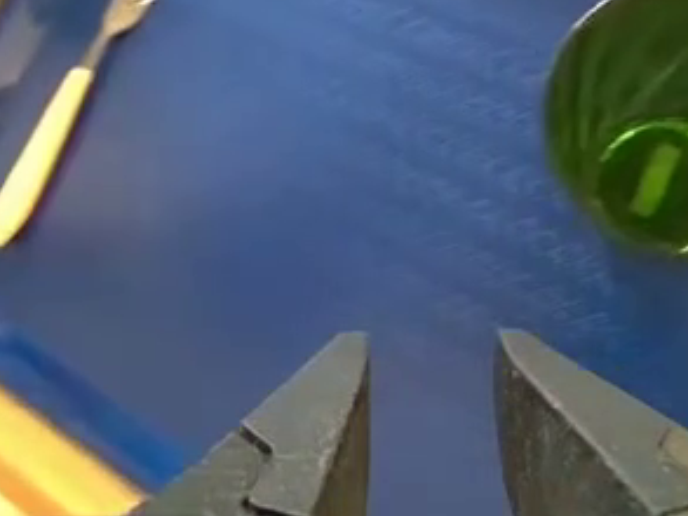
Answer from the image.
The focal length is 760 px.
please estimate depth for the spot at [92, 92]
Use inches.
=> 17.4 inches
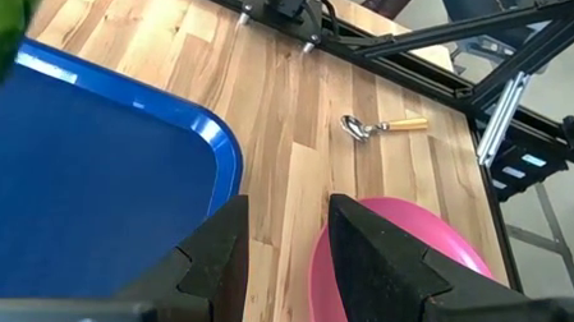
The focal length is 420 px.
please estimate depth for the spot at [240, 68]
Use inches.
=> 21.5 inches
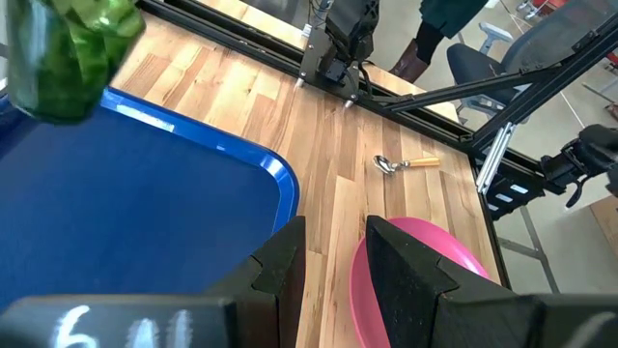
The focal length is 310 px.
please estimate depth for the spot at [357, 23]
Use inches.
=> 19.8 inches
